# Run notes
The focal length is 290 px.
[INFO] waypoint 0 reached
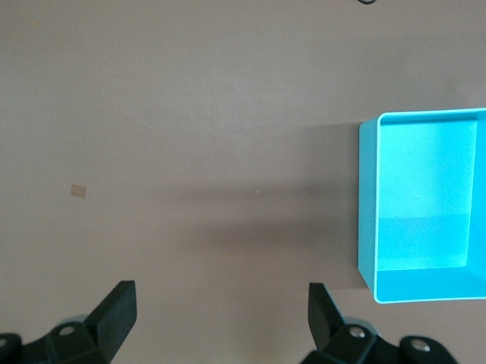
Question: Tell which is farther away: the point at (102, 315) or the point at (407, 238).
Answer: Between the point at (102, 315) and the point at (407, 238), the object deeper in the scene is the point at (407, 238).

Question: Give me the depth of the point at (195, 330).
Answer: The depth of the point at (195, 330) is 24.5 inches.

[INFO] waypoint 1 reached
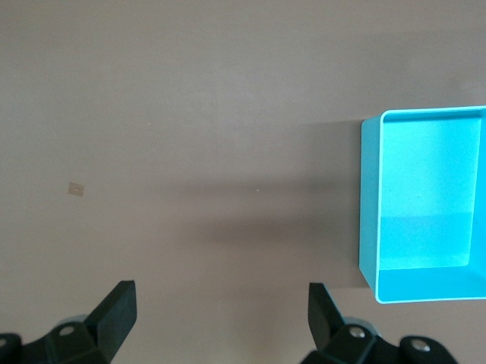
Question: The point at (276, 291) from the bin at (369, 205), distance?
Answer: The real-world distance between the point at (276, 291) and the bin at (369, 205) is approximately 10.0 inches.

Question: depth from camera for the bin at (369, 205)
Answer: The bin at (369, 205) is at a depth of 20.3 inches.

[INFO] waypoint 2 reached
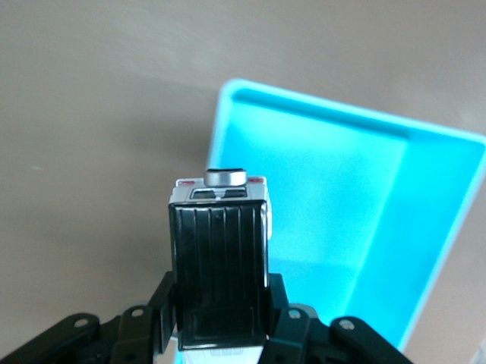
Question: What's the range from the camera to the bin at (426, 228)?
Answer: From the look of it, the bin at (426, 228) is 12.1 inches from the camera.

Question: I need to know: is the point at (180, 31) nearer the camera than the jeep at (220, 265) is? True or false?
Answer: False.

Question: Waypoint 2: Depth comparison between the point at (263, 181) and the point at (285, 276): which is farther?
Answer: Ranking the point at (263, 181) and the point at (285, 276) by depth, the farther comes out as the point at (285, 276).

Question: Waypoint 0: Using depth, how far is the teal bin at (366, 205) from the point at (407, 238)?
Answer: The 3D distance between the teal bin at (366, 205) and the point at (407, 238) comes to 5.5 inches.

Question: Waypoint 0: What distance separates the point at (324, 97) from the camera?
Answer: The point at (324, 97) is at a depth of 21.5 inches.

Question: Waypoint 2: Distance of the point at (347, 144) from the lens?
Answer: The point at (347, 144) is at a depth of 13.8 inches.

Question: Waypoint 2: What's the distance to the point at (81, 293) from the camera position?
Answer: From the look of it, the point at (81, 293) is 14.8 inches from the camera.

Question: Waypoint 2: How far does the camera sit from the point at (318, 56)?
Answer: In camera coordinates, the point at (318, 56) has a depth of 12.6 inches.

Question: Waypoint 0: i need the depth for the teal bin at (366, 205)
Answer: The photo places the teal bin at (366, 205) at a depth of 20.7 inches.

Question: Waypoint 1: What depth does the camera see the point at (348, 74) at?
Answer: Measured from the camera, the point at (348, 74) is 20.8 inches away.

